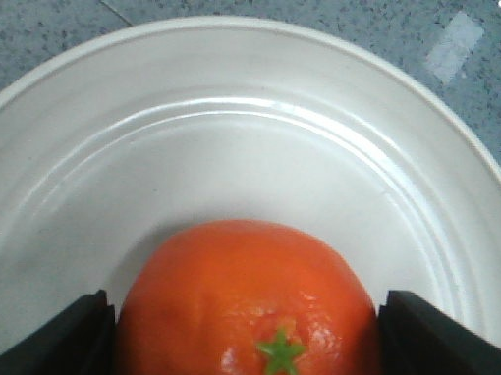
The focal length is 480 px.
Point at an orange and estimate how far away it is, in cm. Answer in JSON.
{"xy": [250, 344], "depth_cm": 9.6}
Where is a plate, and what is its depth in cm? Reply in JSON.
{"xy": [227, 118], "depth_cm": 16.7}
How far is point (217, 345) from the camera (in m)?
0.096
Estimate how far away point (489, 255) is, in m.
0.168
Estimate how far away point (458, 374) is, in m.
0.081
